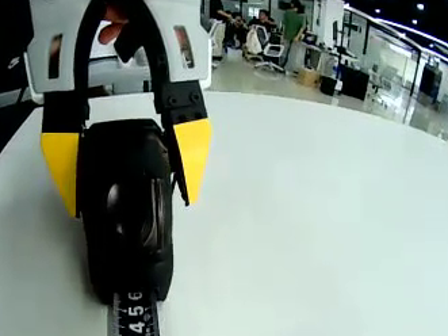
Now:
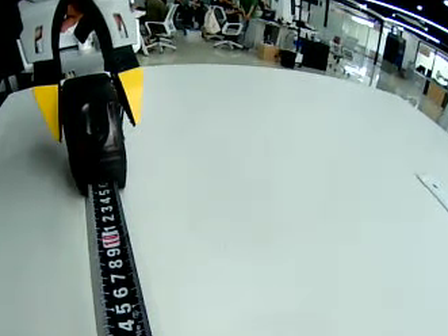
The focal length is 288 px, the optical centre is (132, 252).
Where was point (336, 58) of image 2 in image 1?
[374, 88]
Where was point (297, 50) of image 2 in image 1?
[336, 77]
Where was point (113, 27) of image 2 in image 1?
[172, 48]
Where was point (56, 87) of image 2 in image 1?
[75, 135]
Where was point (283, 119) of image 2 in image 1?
[355, 183]
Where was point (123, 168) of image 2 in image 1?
[168, 273]
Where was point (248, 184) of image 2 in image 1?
[324, 297]
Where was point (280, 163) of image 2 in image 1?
[358, 257]
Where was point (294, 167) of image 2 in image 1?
[372, 264]
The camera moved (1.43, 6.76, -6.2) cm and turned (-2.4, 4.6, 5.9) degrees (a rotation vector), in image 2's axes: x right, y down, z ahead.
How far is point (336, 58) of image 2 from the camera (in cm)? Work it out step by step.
In image 1: (374, 88)
Lens distortion: too large to triangulate
Estimated depth ≈ 306.3 cm
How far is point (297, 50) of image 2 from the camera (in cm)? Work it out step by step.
In image 1: (336, 77)
Lens distortion: too large to triangulate
Estimated depth ≈ 311.4 cm
